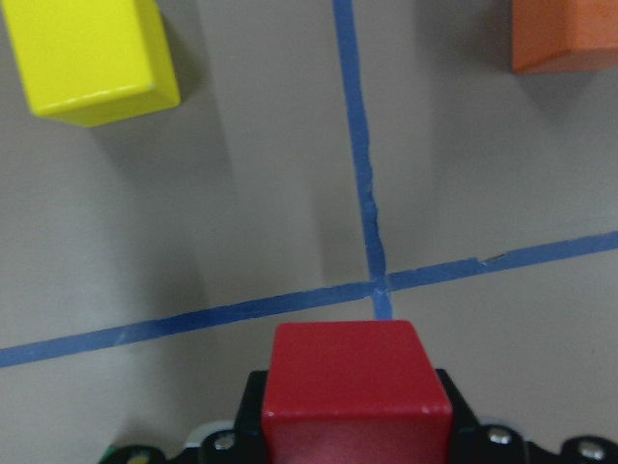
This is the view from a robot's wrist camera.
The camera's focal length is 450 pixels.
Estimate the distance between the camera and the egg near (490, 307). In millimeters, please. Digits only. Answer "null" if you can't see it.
null
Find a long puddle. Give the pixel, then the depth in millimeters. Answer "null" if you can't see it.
null
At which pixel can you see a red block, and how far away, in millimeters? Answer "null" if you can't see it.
(352, 387), 124 mm
